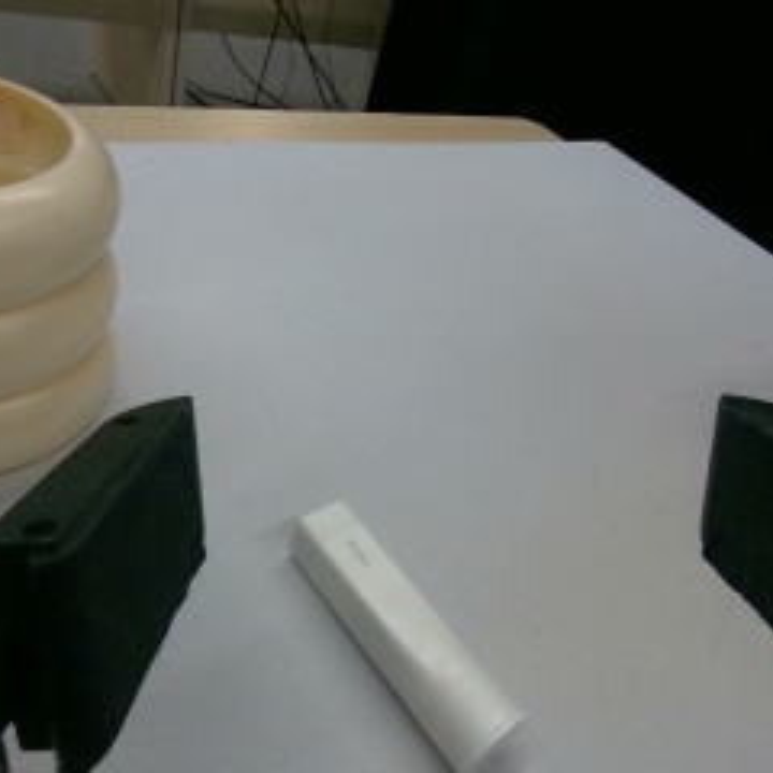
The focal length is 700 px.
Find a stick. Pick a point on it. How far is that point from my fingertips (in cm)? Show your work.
Where the fingertips would meet: pixel (459, 433), depth ≈ 11.4 cm
Stick: pixel (410, 655), depth ≈ 20.5 cm
Ahead = object depth − fingertip depth = 20.5 − 11.4 = 9.1 cm
Right of the fingertips ≈ -0.6 cm
Down from the fingertips ≈ 7.1 cm
Distance = √(ahead² + right² + down²) = √(9.1² + (-0.6)² + 7.1²) = 11.6 cm
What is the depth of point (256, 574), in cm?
23.1
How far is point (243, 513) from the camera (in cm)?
24.8
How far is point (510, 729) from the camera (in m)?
0.196
